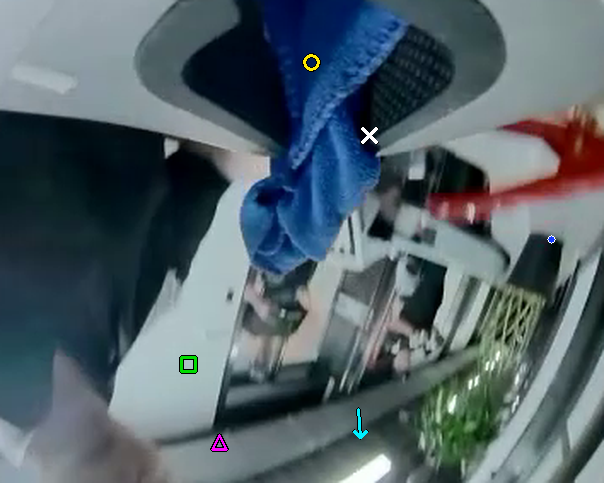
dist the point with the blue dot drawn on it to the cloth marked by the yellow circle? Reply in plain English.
Around 2077 mm.
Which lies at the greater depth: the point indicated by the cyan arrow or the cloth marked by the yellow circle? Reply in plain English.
The point indicated by the cyan arrow, it's more distant.
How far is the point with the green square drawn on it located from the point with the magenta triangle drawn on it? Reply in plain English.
The distance is about 1048 mm.
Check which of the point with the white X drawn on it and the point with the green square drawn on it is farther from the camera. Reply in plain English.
the point with the green square drawn on it
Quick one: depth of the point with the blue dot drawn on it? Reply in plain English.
Roughly 1302 mm.
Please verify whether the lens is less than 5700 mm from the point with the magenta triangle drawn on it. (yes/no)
yes
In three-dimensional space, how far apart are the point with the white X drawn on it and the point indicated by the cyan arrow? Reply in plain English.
Somewhere around 4606 mm.
